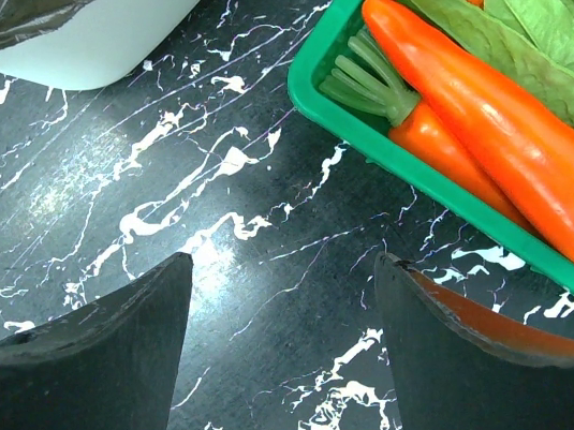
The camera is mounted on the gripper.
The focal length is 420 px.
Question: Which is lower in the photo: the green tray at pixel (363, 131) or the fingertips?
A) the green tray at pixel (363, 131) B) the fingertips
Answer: B

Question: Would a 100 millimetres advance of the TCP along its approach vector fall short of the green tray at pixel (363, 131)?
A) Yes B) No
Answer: B

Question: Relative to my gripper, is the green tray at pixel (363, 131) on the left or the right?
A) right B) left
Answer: A

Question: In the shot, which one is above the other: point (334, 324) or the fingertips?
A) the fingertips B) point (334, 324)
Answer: A

